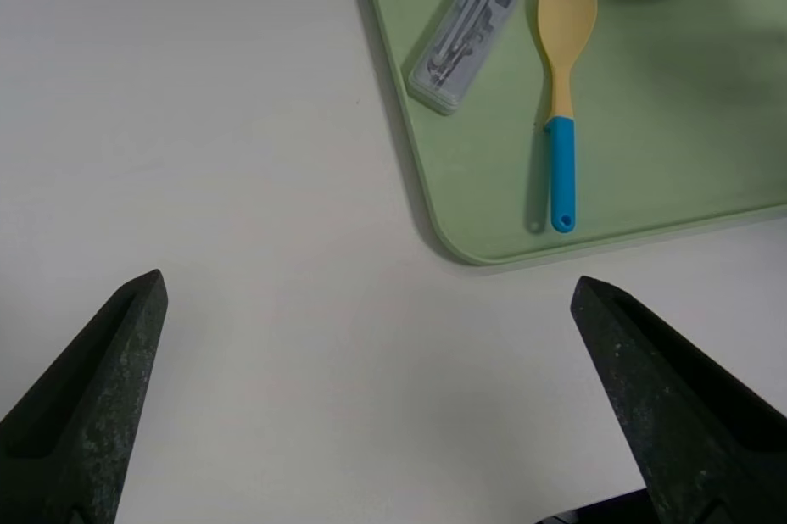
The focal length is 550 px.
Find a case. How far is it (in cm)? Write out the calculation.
Location: (458, 52)
Edge pixels: (433, 31), (485, 60)
Size in the image = sqrt((485 - 433)**2 + (60 - 31)**2) = 60 px
Physical size ~ 3.6 cm
Depth = focal length * physical size / size in the image = 550 * 3.6 / 60 = 33.0 cm
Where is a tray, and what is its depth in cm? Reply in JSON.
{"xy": [673, 128], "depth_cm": 36.0}
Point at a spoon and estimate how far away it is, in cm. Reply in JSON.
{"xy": [560, 109], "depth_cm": 33.6}
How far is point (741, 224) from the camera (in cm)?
35.6
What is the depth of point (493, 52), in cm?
34.9
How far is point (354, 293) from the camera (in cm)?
30.6
